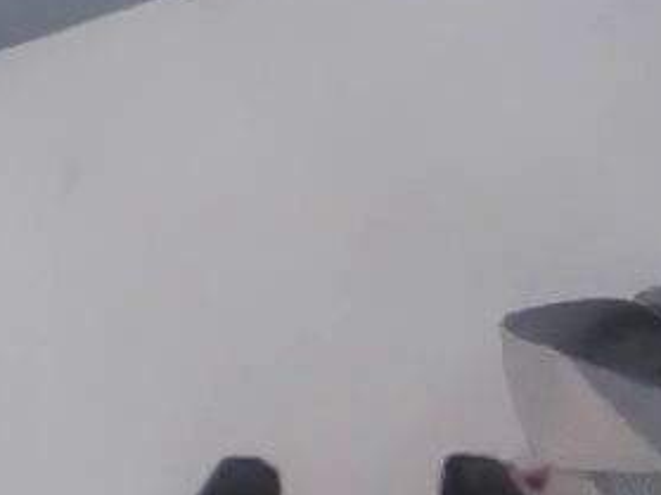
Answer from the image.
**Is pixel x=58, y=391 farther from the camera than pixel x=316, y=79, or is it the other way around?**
pixel x=316, y=79

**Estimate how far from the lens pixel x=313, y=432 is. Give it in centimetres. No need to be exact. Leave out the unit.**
35

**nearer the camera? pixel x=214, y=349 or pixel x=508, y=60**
pixel x=214, y=349

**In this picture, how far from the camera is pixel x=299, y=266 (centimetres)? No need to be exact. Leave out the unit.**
38

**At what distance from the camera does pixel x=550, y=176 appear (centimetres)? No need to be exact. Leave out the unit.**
41

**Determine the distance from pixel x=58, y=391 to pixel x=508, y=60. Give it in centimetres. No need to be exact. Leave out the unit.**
21

